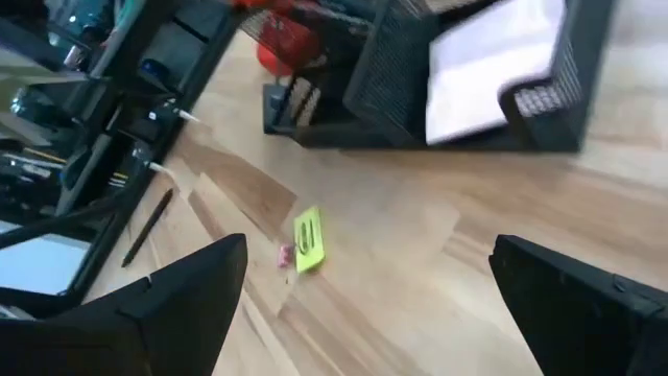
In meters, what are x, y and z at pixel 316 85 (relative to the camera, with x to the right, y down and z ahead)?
(-0.020, -0.088, 0.290)

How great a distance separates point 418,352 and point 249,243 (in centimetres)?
18.5

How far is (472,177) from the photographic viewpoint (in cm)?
17.7

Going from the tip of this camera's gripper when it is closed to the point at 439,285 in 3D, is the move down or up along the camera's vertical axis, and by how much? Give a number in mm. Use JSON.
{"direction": "down", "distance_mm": 29}

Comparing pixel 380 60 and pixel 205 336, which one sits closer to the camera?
pixel 205 336

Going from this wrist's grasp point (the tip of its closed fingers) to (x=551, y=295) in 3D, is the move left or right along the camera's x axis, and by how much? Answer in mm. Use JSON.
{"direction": "right", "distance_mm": 39}

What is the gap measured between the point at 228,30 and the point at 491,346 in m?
0.677

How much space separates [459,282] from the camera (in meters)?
0.159

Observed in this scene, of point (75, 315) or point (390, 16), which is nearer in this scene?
point (75, 315)

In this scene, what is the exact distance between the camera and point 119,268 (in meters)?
0.538

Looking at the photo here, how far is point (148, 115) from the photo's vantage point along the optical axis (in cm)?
61.2

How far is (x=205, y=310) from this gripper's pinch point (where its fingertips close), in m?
0.053

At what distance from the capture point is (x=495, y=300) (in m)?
0.146

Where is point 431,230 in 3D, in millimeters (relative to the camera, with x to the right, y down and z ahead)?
(49, 23, 181)

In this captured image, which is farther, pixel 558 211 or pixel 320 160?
pixel 320 160

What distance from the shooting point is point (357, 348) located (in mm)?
183

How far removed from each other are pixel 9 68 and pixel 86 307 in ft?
0.667

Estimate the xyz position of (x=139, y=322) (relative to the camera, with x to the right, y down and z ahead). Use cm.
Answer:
(-3.4, 2.3, 5.8)

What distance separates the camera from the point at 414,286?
6.87 inches

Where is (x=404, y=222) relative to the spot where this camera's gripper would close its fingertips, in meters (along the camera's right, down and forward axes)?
(0.026, 0.002, 0.086)

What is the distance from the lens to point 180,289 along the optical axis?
2.74 inches

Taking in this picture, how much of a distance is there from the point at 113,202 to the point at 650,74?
2.335ft

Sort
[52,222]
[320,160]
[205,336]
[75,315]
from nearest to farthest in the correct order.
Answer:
1. [75,315]
2. [205,336]
3. [320,160]
4. [52,222]

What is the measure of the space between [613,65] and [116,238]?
725 mm

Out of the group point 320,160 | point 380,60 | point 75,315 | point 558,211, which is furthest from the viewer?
point 320,160

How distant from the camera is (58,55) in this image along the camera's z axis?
175 mm

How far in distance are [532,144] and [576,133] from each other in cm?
1.7
